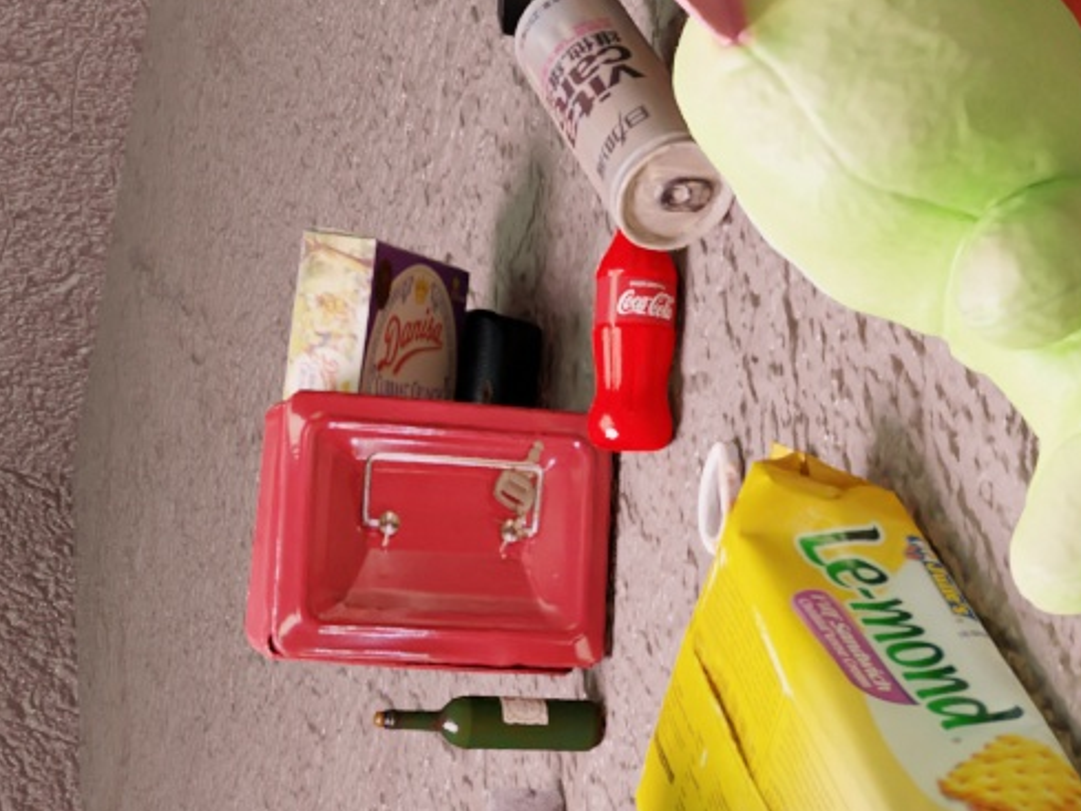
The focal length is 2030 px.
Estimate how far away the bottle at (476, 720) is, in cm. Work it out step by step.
Endpoints: (374, 721), (606, 725)
True size: about 10.7 cm
Size in pixels = sqrt((606 - 374)^2 + (725 - 721)^2) = 232 px
Depth = focal length * true size / size in pixels = 2030 * 10.7 / 232 = 93.6 cm
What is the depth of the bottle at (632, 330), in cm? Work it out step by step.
Endpoints: (624, 234), (617, 453)
True size: about 9.5 cm
Size in pixels = sqrt((624 - 617)^2 + (453 - 234)^2) = 219 px
Depth = focal length * true size / size in pixels = 2030 * 9.5 / 219 = 88.1 cm
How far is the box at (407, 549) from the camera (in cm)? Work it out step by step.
Endpoints: (254, 531), (611, 531)
True size: about 16.8 cm
Size in pixels = 611 - 254 = 357 px
Depth = focal length * true size / size in pixels = 2030 * 16.8 / 357 = 95.5 cm
